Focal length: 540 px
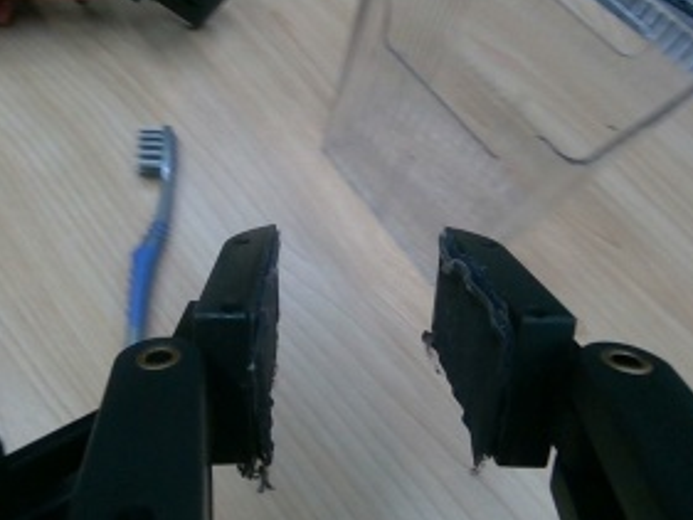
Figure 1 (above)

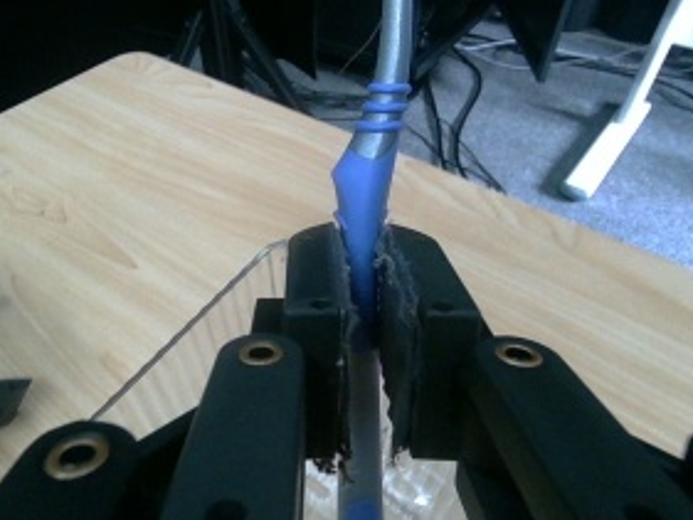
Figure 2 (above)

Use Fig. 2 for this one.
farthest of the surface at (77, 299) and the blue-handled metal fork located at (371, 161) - the surface at (77, 299)
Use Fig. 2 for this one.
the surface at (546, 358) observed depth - 73 mm
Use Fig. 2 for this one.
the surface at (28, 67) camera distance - 1020 mm
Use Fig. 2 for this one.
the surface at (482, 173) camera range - 1405 mm
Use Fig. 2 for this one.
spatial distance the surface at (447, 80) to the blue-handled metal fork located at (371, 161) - 1752 mm
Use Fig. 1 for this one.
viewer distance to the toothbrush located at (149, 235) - 227 mm
